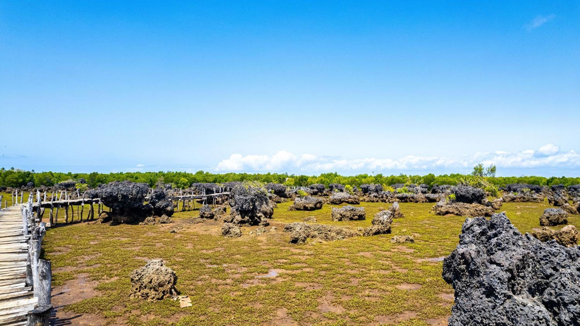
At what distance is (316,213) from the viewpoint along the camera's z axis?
38375 millimetres

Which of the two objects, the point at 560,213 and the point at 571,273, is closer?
the point at 571,273

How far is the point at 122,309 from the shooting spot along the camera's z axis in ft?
35.7

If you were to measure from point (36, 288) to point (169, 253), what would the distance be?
10.5 meters

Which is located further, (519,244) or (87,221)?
(87,221)

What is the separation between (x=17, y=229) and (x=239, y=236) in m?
14.5

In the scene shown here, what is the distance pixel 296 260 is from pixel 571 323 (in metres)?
12.8

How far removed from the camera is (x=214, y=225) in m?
28.8

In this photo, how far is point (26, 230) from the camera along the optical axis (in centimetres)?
1803

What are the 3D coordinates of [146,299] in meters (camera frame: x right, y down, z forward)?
(-5.35, 5.08, 11.64)

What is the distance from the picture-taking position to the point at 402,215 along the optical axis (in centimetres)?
3472

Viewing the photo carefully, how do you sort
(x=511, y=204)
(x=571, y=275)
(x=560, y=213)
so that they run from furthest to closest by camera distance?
(x=511, y=204), (x=560, y=213), (x=571, y=275)

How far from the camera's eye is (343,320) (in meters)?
10.1

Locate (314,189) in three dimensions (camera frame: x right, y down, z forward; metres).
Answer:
(5.16, 5.46, 65.12)

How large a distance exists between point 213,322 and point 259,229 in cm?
1511

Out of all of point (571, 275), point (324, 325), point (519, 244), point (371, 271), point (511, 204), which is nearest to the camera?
point (571, 275)

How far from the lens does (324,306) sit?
1122 cm

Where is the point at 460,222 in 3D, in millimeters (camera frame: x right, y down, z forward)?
(16203, 5705, 29828)

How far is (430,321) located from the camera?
1004cm

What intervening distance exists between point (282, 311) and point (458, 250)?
6153mm

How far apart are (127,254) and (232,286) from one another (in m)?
8.76

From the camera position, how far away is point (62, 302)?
11.5m

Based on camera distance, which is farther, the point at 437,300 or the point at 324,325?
the point at 437,300
